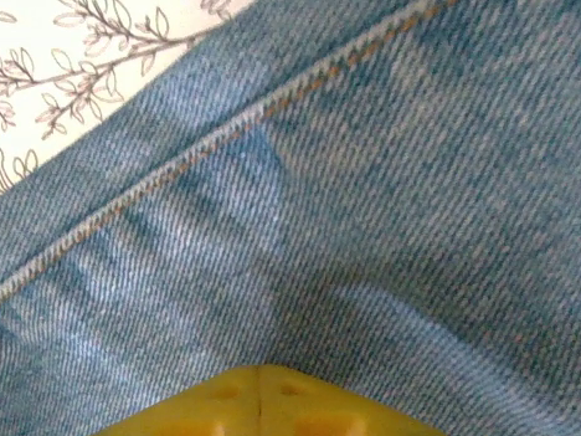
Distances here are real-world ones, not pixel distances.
### Please give distance of pixel (x=40, y=72) from pixel (x=428, y=375).
Approximately 9.2 centimeters

### How far does the camera sit from pixel (x=428, y=375)?
Approximately 8.7 centimeters

### How far do you reckon pixel (x=214, y=177) is from pixel (x=26, y=285)?
Approximately 4.5 centimeters

### From the viewpoint of this shot, is pixel (x=40, y=72) under 5.7 centimeters away? Return a boolean.
False

### Kindly provide the distance between pixel (x=576, y=358) and pixel (x=546, y=360).
Approximately 0.4 centimeters

### distance from camera to pixel (x=546, y=360)?
Approximately 8.2 centimeters

### Depth of pixel (x=576, y=358) from the viewer?
Approximately 8.0 centimeters

### distance camera pixel (x=350, y=376)
Approximately 9.0 centimeters

